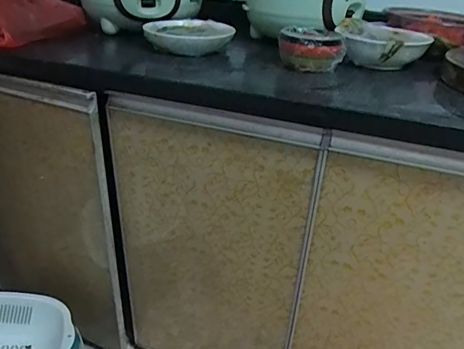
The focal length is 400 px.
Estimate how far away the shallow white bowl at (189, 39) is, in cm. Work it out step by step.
Opposite edges: (143, 34), (235, 34)
True size ~ 18.6 cm
Apparent size = 235 - 143 = 92 px
Distance from the camera = focal length * true size / apparent size = 400 * 18.6 / 92 = 80.9 cm
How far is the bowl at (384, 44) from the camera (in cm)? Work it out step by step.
Opposite edges: (335, 30), (427, 50)
True size ~ 17.8 cm
Apparent size = sqrt((427 - 335)**2 + (50 - 30)**2) = 94 px
Distance from the camera = focal length * true size / apparent size = 400 * 17.8 / 94 = 75.7 cm
